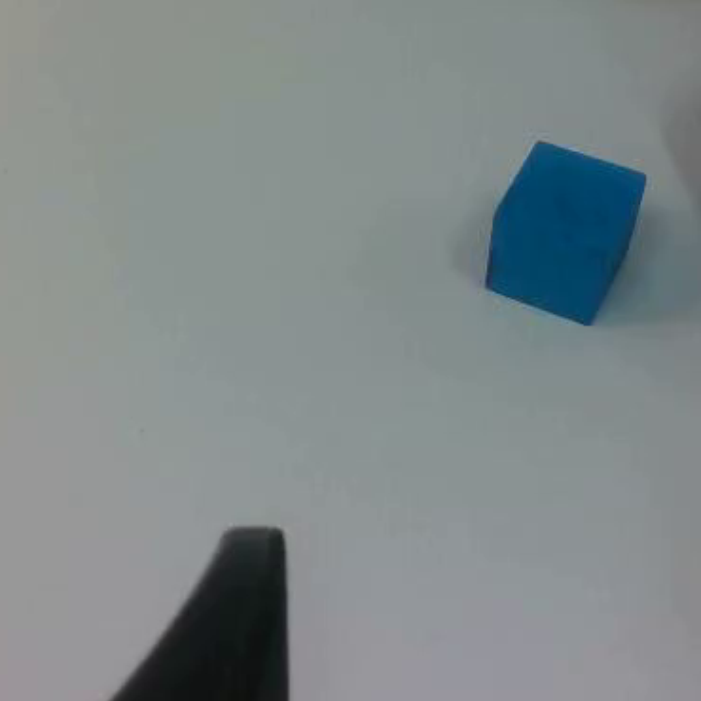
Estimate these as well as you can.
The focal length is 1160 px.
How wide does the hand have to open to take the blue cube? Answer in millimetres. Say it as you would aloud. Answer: Fifty-three millimetres
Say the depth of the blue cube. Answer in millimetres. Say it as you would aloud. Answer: Four hundred seventy millimetres
